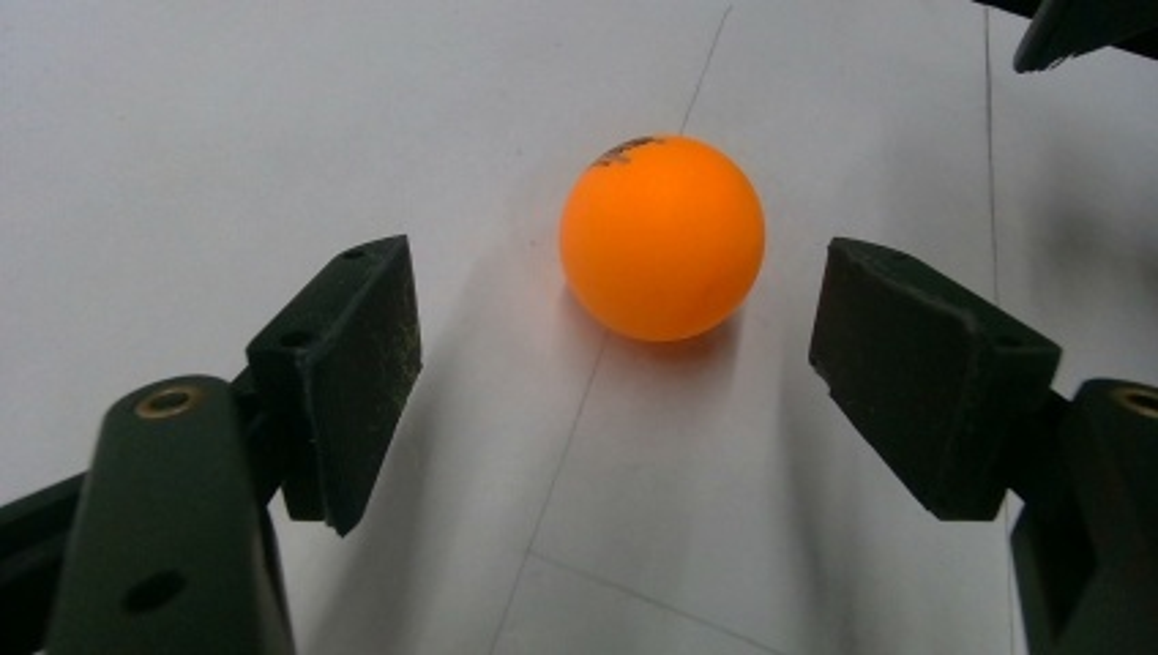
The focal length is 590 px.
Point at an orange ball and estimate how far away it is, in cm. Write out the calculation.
Location: (662, 230)
Endpoints: (561, 238), (763, 238)
Size in pixels = 763 - 561 = 202 px
True size ~ 3.7 cm
Distance from the camera = focal length * true size / size in pixels = 590 * 3.7 / 202 = 10.8 cm
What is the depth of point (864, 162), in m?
0.18
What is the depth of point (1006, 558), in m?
0.12
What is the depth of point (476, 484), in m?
0.11
